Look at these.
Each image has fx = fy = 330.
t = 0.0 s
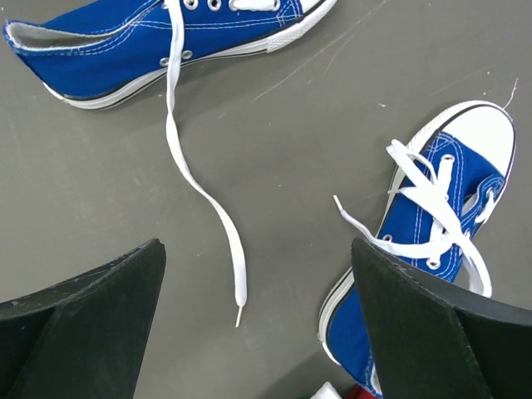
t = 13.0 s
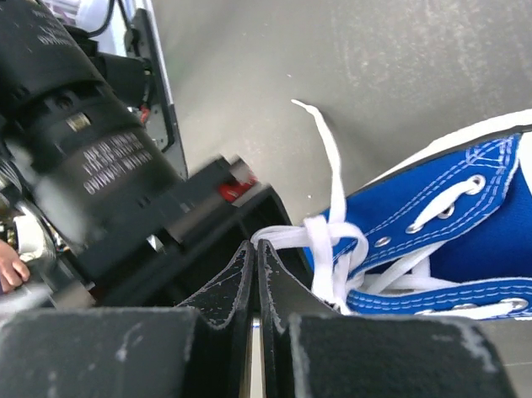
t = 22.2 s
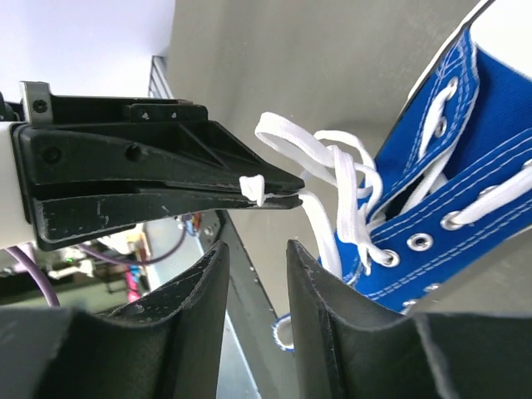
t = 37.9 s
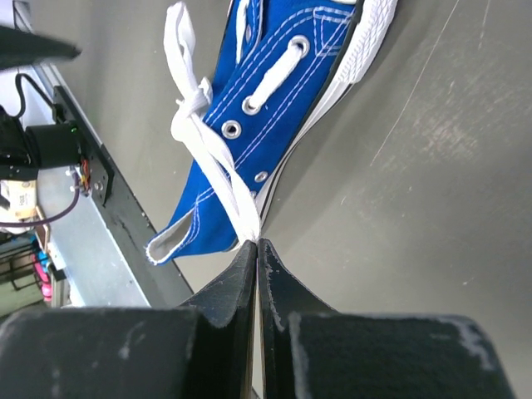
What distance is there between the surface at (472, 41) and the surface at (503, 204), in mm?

72 millimeters

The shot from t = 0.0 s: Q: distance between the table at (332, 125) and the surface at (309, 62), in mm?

62 millimeters

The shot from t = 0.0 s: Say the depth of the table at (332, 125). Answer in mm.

294 millimeters

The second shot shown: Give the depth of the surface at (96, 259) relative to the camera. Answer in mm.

111 millimeters

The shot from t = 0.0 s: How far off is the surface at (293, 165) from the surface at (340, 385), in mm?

197 millimeters

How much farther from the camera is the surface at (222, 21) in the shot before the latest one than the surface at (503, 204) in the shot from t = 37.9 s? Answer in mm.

245 millimeters

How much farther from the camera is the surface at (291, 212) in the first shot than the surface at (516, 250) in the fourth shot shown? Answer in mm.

138 millimeters

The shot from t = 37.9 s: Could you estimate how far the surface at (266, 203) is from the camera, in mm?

242 millimeters

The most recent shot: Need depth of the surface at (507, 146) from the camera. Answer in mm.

139 millimeters

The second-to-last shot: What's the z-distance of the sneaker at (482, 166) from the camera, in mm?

120 millimeters

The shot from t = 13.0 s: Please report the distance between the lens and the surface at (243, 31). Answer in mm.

303 millimeters

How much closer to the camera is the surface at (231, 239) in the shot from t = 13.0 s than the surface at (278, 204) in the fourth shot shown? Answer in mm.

98 millimeters

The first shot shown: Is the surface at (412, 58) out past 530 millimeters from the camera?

No

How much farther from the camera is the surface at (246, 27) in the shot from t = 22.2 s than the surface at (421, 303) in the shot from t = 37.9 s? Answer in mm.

164 millimeters

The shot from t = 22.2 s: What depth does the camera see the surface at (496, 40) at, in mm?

126 millimeters

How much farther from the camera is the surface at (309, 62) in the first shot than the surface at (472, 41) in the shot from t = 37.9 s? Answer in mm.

155 millimeters

